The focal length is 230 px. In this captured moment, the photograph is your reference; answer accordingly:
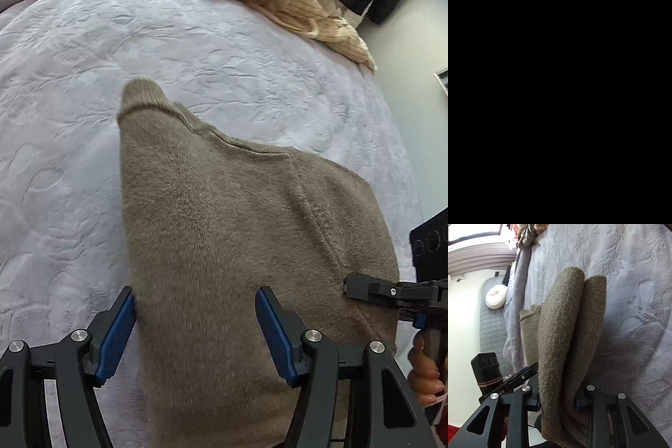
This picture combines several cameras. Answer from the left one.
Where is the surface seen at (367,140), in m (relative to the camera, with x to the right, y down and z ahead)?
(0.300, -0.171, 0.383)

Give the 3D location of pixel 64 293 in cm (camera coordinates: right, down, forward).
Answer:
(-11.3, 5.1, 13.0)

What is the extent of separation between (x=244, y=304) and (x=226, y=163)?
0.343 ft

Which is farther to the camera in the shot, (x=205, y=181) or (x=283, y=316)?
(x=205, y=181)

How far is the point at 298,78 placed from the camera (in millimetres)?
308

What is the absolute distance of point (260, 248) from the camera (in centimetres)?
15.4

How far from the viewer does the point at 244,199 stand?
16.4 centimetres

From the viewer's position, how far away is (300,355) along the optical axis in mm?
68

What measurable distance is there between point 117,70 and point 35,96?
0.090 m

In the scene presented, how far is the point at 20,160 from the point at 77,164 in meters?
0.059

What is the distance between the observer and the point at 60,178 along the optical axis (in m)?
0.142

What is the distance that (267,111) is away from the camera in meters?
0.258

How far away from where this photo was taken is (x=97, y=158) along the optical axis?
0.518 feet

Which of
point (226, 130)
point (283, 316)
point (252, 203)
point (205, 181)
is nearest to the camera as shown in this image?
point (283, 316)

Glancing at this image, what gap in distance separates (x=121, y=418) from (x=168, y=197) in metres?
0.173

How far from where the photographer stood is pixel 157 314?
0.329 ft

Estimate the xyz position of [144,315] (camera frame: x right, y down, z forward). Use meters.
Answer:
(-0.038, 0.044, 0.098)

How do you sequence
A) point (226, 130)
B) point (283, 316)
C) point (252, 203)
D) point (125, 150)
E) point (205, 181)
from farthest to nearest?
point (226, 130) > point (252, 203) > point (205, 181) > point (125, 150) > point (283, 316)

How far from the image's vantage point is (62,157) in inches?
5.66

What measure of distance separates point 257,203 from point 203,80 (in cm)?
16.4

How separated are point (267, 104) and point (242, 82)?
0.137 ft

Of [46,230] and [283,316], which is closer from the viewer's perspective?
[283,316]

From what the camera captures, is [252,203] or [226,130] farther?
[226,130]
